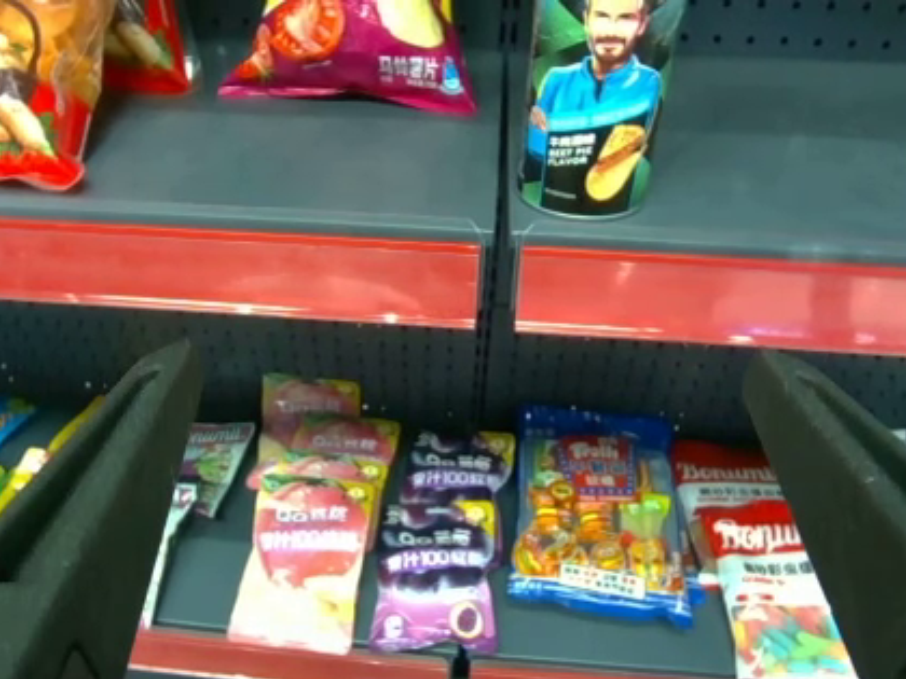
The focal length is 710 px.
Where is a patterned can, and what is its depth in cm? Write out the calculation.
Position in the image: (605, 39)
Endpoints: (529, 99), (660, 111)
Apparent span = √((660 − 529)² + (111 − 99)²) = 132 px
Physical span ≈ 6.0 cm
Depth = focal length × physical span / apparent span = 710 × 6.0 / 132 = 32.3 cm
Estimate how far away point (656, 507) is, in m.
0.678
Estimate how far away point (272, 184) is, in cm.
36.8
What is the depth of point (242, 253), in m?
0.341
